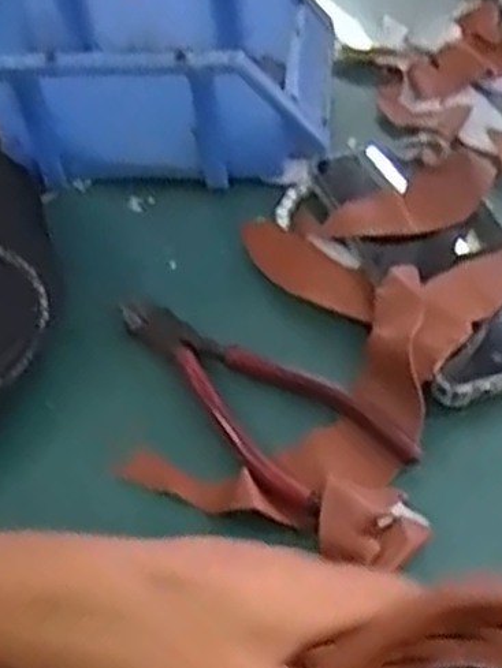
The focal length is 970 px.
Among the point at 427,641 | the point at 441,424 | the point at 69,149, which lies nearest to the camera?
the point at 427,641

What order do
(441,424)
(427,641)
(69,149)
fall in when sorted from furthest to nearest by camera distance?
(69,149), (441,424), (427,641)

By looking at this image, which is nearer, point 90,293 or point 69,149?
point 90,293

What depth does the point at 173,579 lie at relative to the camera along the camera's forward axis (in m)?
0.231

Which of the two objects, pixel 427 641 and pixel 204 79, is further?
pixel 204 79

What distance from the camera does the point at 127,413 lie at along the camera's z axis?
1.521ft

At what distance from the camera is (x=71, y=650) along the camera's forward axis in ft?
0.701

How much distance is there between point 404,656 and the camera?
0.222 m

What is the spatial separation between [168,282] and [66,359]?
8.1 centimetres

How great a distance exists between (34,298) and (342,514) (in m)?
0.177

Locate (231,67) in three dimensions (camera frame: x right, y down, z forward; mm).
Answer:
(-8, -127, 493)

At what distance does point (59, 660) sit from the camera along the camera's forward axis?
8.43 inches

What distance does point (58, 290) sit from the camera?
0.459 m

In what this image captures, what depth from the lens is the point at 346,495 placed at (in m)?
0.381

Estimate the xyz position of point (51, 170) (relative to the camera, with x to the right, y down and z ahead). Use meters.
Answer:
(-0.106, -0.086, 0.544)

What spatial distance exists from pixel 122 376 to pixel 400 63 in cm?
25.9

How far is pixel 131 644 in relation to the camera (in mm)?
215

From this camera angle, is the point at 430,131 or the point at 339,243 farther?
the point at 430,131

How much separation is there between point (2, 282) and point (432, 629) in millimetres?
296

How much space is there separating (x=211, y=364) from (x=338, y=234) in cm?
9.4

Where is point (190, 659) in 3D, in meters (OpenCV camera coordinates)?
(-0.014, 0.074, 0.214)

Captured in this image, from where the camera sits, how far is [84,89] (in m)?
0.509

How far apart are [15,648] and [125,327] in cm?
26.2
